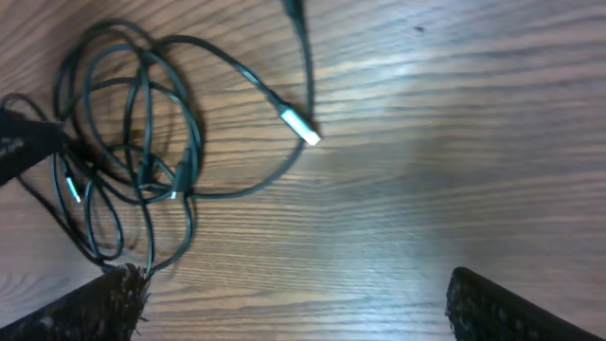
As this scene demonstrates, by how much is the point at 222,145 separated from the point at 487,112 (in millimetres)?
176

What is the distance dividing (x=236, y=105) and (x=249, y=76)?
2.6cm

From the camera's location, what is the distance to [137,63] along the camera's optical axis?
0.791 feet

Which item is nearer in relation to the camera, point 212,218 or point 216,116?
point 216,116

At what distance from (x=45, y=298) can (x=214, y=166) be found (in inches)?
12.52

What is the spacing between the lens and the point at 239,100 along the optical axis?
0.219 m

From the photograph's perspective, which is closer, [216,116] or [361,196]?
[361,196]

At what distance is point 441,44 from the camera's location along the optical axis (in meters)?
0.169

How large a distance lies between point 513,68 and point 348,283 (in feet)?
0.558

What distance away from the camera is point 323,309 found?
0.239 meters

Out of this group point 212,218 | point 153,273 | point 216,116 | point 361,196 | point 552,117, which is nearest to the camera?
point 552,117

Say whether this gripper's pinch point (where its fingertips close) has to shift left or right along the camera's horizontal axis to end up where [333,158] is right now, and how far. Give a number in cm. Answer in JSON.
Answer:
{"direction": "right", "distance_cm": 2.3}

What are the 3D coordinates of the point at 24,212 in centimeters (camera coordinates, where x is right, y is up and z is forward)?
(-31.1, -4.9, 34.2)

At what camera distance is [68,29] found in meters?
0.257

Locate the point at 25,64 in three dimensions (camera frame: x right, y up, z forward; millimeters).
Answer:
(-258, 97, 285)

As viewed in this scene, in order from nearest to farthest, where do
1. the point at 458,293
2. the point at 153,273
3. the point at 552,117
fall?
the point at 458,293
the point at 552,117
the point at 153,273

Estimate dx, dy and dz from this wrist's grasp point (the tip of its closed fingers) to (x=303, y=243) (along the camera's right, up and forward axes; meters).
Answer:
(0.002, -0.021, 0.135)

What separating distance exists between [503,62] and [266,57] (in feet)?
0.455

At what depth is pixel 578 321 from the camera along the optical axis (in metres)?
0.180

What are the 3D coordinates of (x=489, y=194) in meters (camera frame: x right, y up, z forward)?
(0.111, -0.015, 0.180)

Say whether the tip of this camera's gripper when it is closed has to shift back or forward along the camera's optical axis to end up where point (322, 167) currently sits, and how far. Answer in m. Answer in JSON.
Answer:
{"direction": "forward", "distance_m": 0.116}

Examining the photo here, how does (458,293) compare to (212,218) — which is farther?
(212,218)

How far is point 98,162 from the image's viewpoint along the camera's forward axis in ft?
0.923

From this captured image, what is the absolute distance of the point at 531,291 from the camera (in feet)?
0.605

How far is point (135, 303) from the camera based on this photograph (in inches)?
3.50

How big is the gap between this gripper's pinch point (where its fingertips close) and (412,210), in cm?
12.5

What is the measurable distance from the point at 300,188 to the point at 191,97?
0.355 feet
